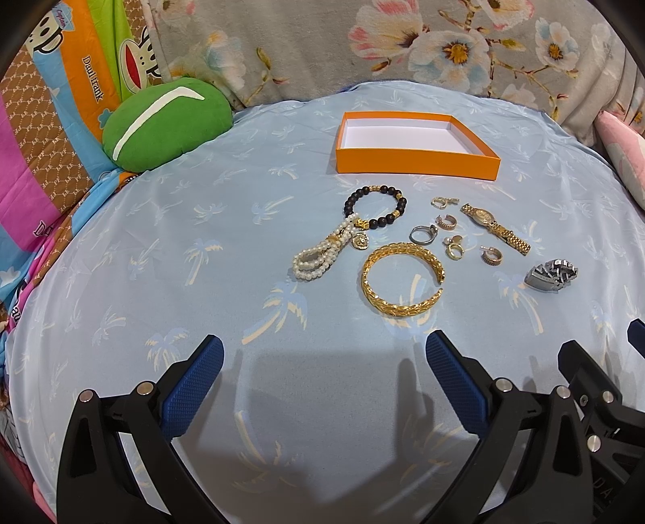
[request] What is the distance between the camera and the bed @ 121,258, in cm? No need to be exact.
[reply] Maybe 22 centimetres.
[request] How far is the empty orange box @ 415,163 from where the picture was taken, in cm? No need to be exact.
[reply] 26 centimetres, roughly.
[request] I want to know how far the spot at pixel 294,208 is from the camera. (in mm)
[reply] The camera is 240 millimetres from the spot at pixel 294,208.
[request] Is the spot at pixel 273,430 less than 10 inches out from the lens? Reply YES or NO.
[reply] YES
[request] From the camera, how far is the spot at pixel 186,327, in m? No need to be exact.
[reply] Looks like 0.15 metres.
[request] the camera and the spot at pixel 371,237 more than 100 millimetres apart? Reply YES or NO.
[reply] YES
